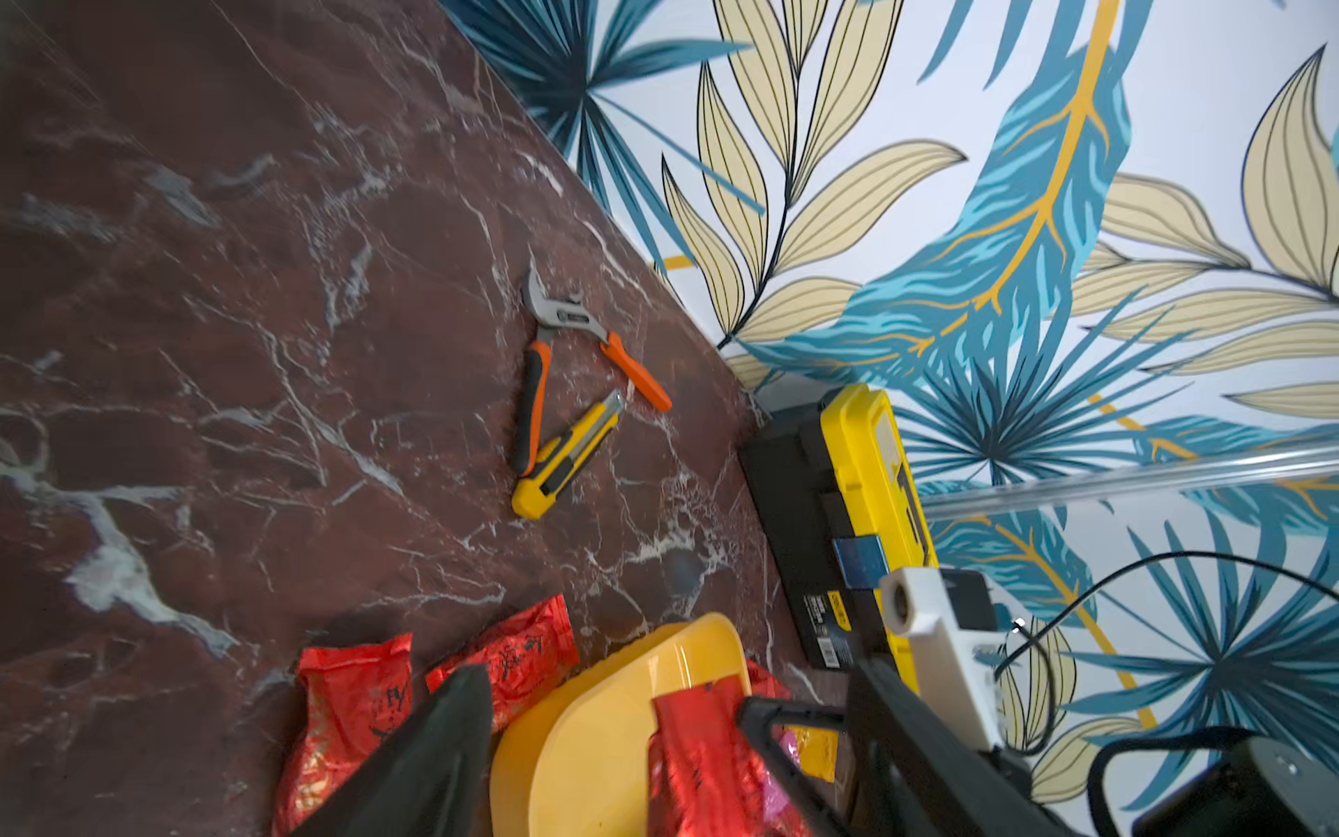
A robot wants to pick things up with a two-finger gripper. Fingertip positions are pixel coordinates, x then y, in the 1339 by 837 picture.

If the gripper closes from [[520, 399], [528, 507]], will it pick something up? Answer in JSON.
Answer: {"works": false, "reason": "too_narrow"}

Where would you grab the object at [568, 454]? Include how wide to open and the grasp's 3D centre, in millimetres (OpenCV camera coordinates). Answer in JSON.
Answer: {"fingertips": [[557, 416], [578, 488]], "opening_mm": 62, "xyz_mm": [-88, 29, 413]}

